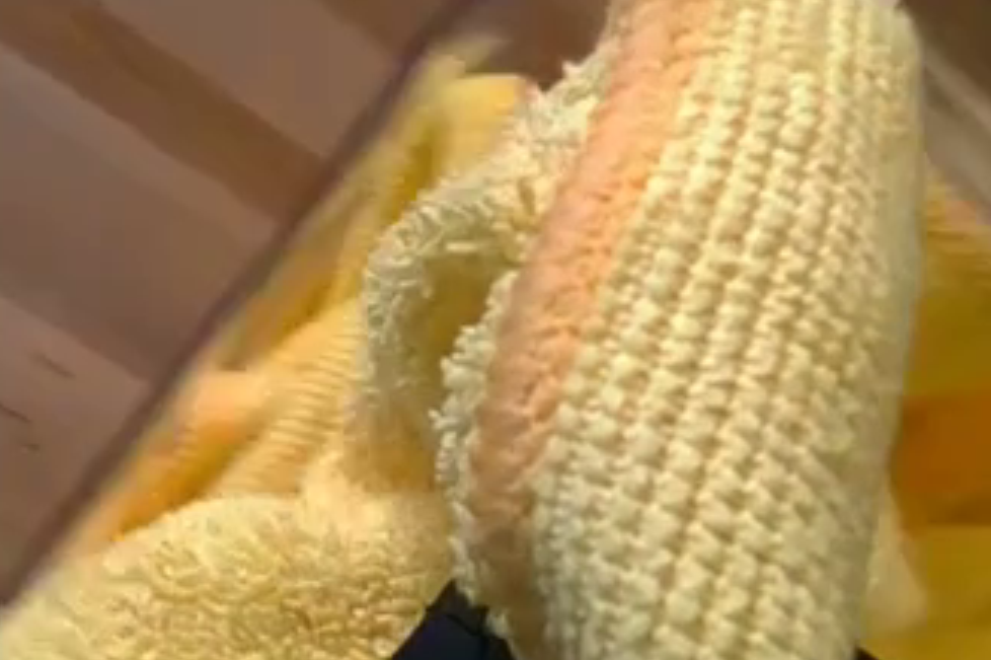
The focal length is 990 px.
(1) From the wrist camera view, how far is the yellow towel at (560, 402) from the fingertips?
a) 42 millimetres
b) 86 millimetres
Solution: a
